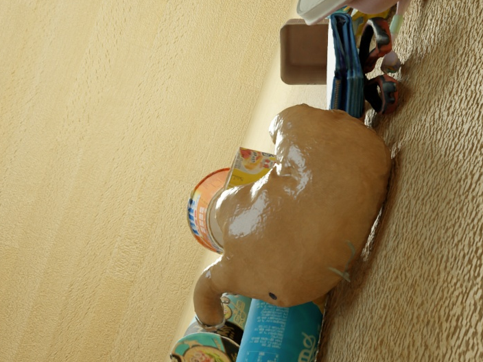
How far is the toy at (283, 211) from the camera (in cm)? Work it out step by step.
Edges: (340, 111), (212, 326)
True span ≈ 21.3 cm
Span in the image = √((340 − 212)² + (326 − 111)²) = 250 px
Focal length ≈ 630 px
Distance from the camera = focal length × true span / span in the image = 630 × 21.3 / 250 = 53.7 cm
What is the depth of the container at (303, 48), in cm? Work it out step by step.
Edges: (302, 19), (302, 84)
True span ≈ 9.9 cm
Span in the image = 84 − 19 = 65 px
Distance from the camera = focal length × true span / span in the image = 630 × 9.9 / 65 = 96.0 cm
